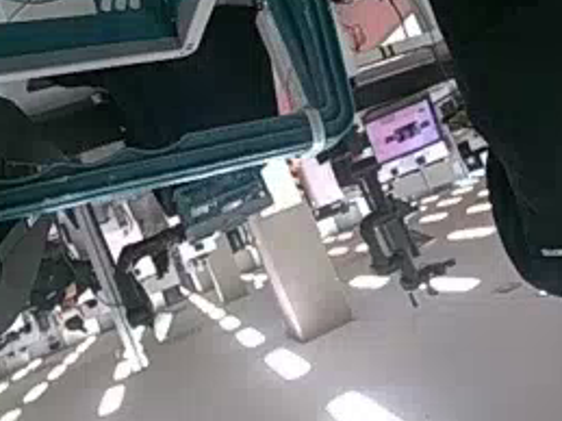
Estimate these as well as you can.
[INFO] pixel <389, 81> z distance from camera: 1851 millimeters
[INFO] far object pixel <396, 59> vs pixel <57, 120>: pixel <57, 120>
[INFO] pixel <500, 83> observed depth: 1050 millimeters
